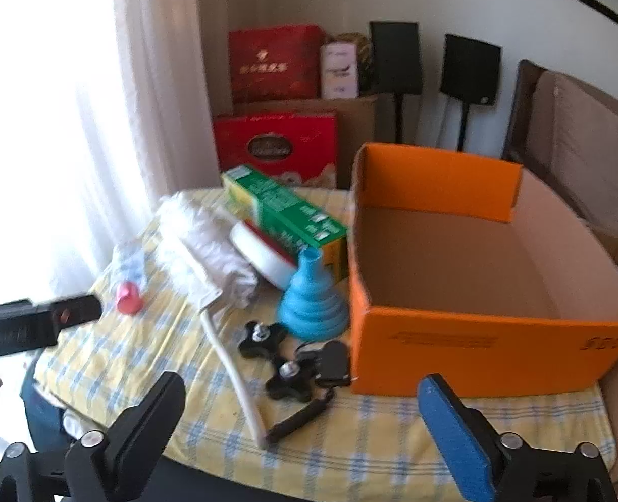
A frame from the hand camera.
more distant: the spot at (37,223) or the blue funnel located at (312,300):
spot at (37,223)
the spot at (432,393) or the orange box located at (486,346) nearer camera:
spot at (432,393)
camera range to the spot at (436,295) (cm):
28
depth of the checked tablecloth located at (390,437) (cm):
18
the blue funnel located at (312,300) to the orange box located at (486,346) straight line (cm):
14
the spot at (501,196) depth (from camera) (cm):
38
